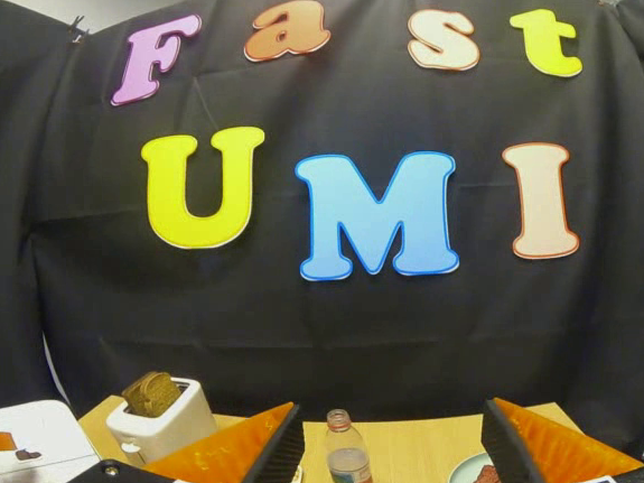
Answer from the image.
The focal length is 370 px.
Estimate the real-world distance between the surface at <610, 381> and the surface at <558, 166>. 25.3 inches
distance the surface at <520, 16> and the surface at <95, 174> 51.3 inches
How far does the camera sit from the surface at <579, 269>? 27.4 inches
